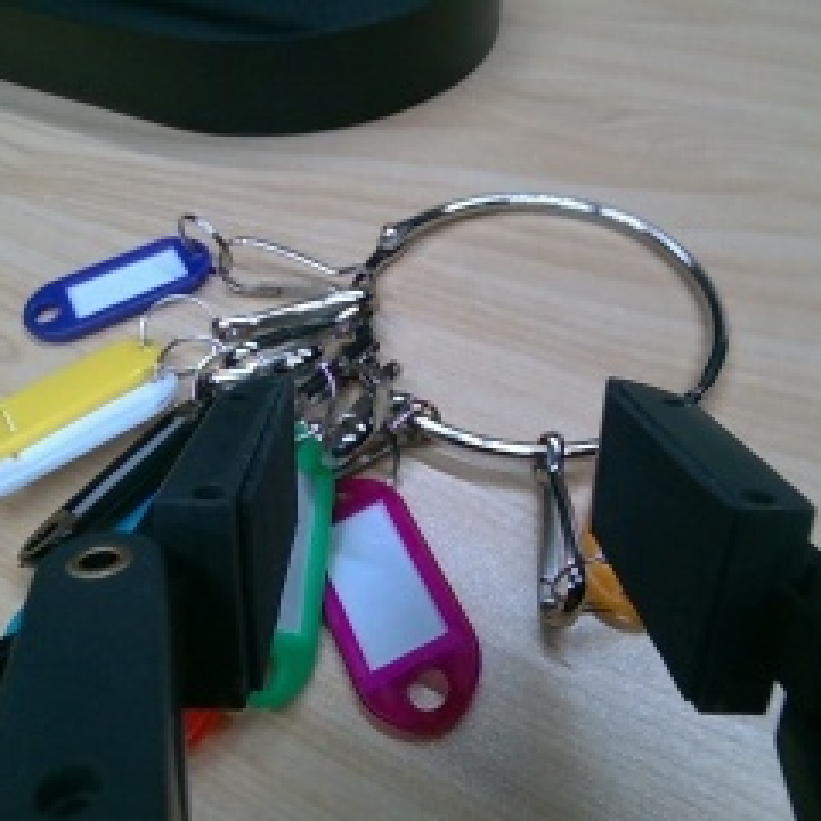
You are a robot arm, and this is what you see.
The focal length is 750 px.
- To grasp the magenta tag @ 398,624, what opening width is needed? Round it. Tell me briefly.
- 2 centimetres, roughly.
- What is the longest dimension of the magenta tag @ 398,624? Round it. Tell me briefly.
- Approximately 4 centimetres.
- Based on this photo, what's the distance between the yellow tag @ 76,388 and the magenta tag @ 398,624? Round it. Tell me briefly.
- About 9 centimetres, straight-line.
- What's the distance to the yellow tag @ 76,388 from the camera position? Round it. Answer in a sentence.
- The camera is 16 centimetres from the yellow tag @ 76,388.
